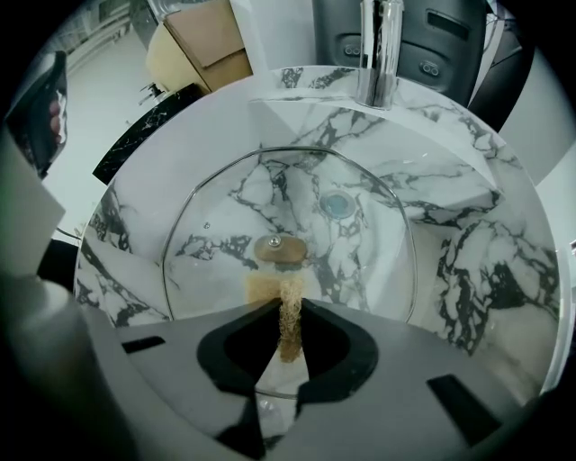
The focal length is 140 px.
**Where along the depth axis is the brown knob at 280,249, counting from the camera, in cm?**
16.2 centimeters

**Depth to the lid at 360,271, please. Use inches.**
6.5 inches

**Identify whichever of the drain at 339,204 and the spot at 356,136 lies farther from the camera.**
The drain at 339,204

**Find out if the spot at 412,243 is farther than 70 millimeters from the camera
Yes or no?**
Yes

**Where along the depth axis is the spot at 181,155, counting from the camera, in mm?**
152 millimeters

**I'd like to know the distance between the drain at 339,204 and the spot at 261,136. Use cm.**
20.3 centimeters

